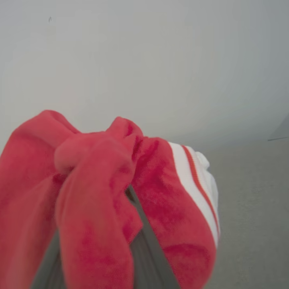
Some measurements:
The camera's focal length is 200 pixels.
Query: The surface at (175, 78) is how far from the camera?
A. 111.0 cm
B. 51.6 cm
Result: B
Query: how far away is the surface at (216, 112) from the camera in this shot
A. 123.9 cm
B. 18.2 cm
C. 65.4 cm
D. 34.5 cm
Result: C
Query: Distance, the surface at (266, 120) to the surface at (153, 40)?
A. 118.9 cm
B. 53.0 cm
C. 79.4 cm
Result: B
